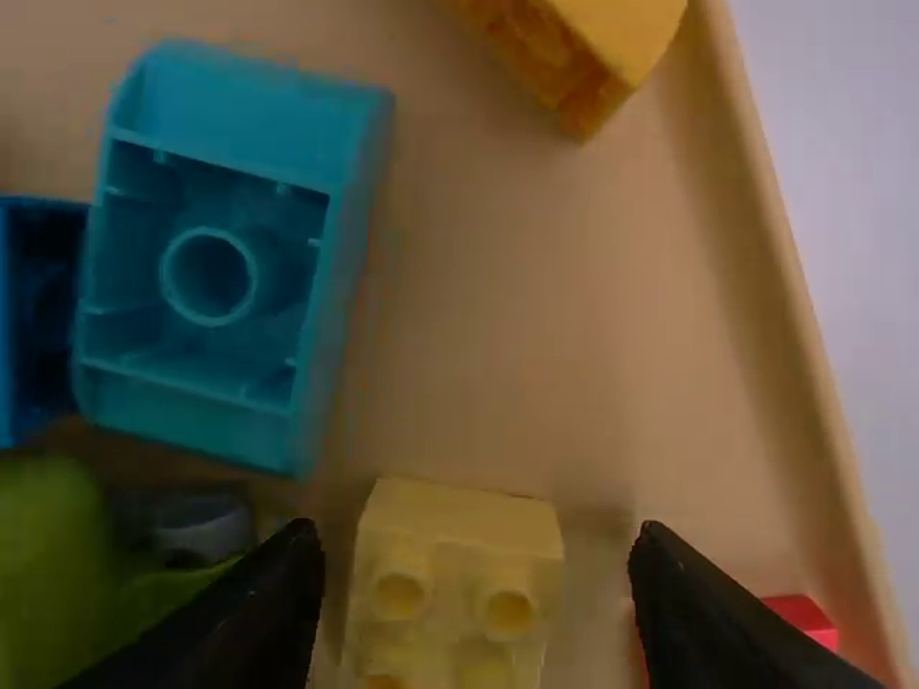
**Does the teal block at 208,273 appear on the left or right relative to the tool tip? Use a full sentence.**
In the photo, the teal block at 208,273 is found to the left of the gripper.

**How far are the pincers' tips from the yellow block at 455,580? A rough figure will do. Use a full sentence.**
The distance separating the yellow block at 455,580 from the fingertips is 1 cm.

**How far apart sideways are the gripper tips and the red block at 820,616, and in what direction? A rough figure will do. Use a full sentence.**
For the fingers to line up with the red block at 820,616, the hand should shift 6 cm right.

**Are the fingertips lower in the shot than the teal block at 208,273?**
Yes.

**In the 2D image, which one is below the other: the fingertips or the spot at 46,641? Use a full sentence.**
In the 2D image, the spot at 46,641 is below the fingertips.

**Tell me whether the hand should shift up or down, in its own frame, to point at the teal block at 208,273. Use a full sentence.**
For pointing at the teal block at 208,273, the required vertical shift in the gripper frame is up.

